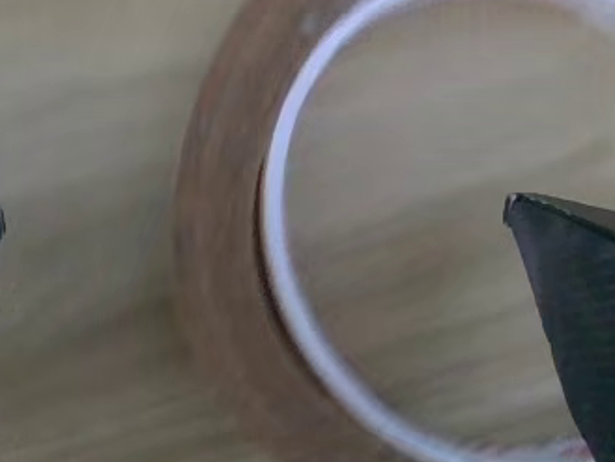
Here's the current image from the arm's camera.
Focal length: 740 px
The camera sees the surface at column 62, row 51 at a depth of 11.7 cm.
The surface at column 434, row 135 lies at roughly 12.8 cm from the camera.
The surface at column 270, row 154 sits 11.5 cm from the camera.
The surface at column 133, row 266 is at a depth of 11.4 cm.
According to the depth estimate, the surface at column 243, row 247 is 11.6 cm from the camera.
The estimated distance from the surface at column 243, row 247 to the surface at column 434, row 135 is 3.8 cm.
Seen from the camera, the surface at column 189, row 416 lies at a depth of 11.5 cm.
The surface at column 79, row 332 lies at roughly 11.2 cm from the camera.
